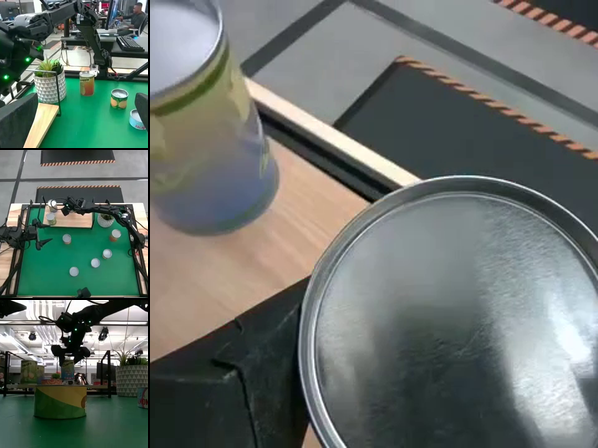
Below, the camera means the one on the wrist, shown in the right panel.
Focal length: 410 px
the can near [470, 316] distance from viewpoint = 0.09 metres.
